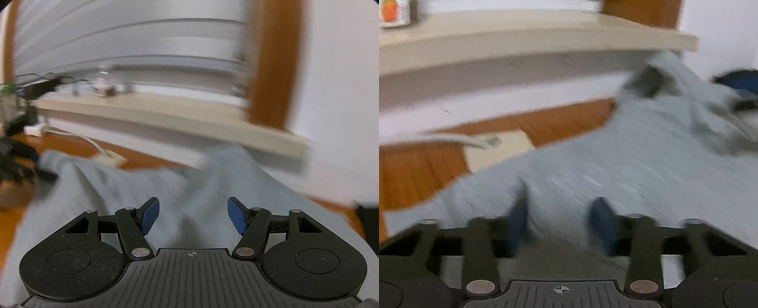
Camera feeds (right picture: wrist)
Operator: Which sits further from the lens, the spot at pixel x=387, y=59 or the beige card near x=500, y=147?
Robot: The beige card near x=500, y=147 sits farther back.
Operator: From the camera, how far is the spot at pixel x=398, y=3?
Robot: Somewhere near 18.9cm.
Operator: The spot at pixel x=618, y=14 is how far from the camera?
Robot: 40.0cm or so.
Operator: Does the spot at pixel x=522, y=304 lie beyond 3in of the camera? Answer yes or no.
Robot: no
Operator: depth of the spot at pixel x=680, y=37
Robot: About 37.4cm.
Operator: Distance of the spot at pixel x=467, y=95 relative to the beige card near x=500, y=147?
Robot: Around 7.0cm.
